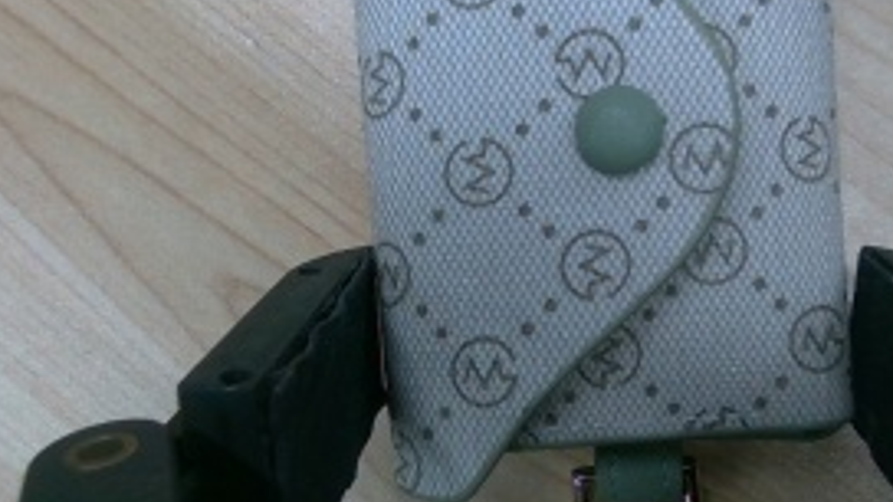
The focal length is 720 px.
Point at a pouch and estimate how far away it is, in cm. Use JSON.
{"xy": [595, 149], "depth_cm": 8.2}
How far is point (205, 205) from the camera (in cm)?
11.3
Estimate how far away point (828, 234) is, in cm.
8.1
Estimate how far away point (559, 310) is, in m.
0.076
